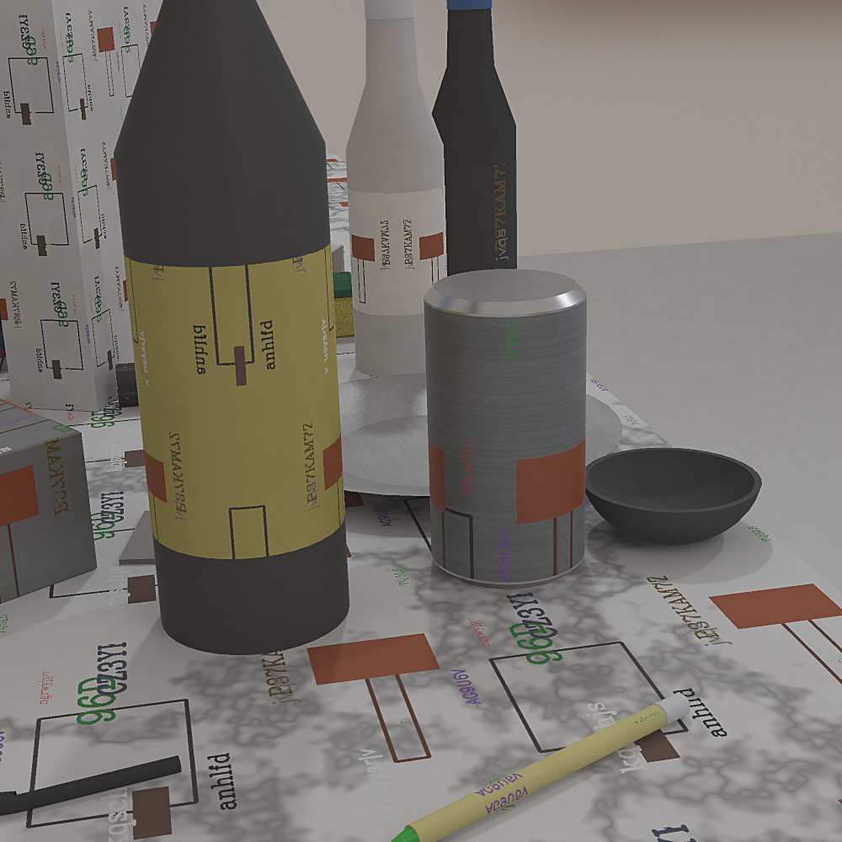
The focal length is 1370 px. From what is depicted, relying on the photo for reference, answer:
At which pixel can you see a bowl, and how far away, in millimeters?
(671, 490), 643 millimeters

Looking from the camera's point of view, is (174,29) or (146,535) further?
(146,535)

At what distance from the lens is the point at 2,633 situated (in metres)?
0.544

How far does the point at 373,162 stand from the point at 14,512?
1.125 feet

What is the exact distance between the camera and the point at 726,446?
3.338 m

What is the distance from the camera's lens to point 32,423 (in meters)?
0.588

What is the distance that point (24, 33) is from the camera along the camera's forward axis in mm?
741

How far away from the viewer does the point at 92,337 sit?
2.608 feet

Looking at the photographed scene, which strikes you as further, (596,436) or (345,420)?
(345,420)

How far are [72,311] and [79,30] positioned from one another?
157 mm

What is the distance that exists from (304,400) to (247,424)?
0.076ft

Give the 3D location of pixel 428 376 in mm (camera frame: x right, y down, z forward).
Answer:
(3, -18, 560)

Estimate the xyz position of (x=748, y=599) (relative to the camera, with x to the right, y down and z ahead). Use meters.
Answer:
(0.132, 0.072, 0.552)

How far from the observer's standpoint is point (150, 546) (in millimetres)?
613

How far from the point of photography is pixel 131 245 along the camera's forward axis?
486 millimetres

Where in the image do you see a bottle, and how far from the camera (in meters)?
(476, 146), 0.903 meters

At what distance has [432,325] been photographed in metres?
0.546

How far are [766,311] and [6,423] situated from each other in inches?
164.87
